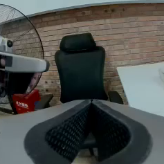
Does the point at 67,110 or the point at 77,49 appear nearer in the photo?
the point at 67,110

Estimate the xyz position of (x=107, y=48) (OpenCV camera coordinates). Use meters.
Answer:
(0.280, -0.354, 1.075)

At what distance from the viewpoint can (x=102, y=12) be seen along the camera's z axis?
3.022ft

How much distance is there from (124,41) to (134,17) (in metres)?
0.297

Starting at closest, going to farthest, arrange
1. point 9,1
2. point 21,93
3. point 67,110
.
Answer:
point 67,110 < point 21,93 < point 9,1

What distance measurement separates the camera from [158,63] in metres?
0.998

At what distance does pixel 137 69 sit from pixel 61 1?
103.4 centimetres

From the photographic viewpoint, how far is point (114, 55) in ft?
3.584

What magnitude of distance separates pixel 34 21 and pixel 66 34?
1.498 ft

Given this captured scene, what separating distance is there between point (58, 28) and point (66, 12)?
197mm

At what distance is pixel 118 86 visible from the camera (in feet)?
4.025

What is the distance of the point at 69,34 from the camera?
108.5 centimetres

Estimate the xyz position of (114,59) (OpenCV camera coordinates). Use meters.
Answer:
(0.361, -0.243, 1.108)

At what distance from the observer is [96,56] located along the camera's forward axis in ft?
3.267

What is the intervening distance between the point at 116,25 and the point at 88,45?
39.1cm

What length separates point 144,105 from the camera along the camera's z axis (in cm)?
49.6

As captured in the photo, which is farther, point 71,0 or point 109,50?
point 109,50

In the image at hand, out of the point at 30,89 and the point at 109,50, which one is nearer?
the point at 30,89

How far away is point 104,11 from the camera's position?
2.995ft

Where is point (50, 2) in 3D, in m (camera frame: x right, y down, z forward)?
(-0.347, -0.789, 0.850)

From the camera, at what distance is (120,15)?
90.3 cm

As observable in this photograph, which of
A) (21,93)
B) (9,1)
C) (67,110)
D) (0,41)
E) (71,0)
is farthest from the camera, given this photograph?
(9,1)

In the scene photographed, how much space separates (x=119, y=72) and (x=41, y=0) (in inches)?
43.84
